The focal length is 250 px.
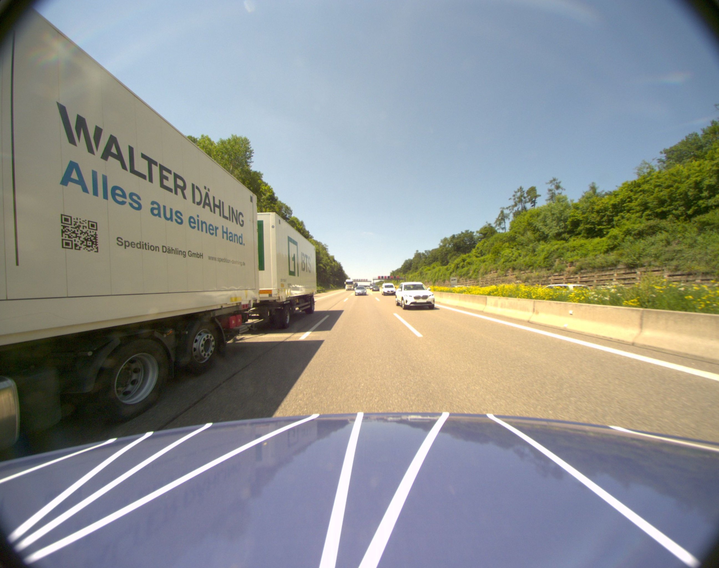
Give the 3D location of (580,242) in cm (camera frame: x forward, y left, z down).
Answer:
(3539, -3083, -621)

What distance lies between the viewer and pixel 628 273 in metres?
28.2

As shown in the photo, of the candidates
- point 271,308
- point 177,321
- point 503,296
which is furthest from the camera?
point 503,296

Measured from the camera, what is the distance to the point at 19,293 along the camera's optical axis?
2063 mm

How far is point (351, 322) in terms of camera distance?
37.2ft

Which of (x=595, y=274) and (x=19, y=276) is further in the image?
(x=595, y=274)

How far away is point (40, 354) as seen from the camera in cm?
222

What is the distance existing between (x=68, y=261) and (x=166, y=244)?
1252 mm

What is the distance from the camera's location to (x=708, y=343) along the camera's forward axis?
450 centimetres

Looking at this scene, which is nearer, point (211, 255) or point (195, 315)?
point (195, 315)

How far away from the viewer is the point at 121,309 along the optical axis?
2.91 metres

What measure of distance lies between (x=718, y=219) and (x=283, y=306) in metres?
36.4

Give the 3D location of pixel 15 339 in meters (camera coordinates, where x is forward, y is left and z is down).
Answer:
(2.03, 2.77, 0.42)

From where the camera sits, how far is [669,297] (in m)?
5.73

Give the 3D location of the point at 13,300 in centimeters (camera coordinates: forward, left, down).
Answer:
(202, 279, 11)

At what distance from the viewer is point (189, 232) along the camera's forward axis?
13.5ft

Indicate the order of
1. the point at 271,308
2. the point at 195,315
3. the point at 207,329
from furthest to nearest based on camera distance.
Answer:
the point at 271,308, the point at 207,329, the point at 195,315

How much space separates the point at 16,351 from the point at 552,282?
48882 millimetres

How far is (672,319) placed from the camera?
199 inches

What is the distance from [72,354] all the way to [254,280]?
12.6ft

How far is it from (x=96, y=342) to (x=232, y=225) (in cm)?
343

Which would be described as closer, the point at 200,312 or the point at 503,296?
the point at 200,312

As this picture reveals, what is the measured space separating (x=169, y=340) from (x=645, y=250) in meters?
40.2
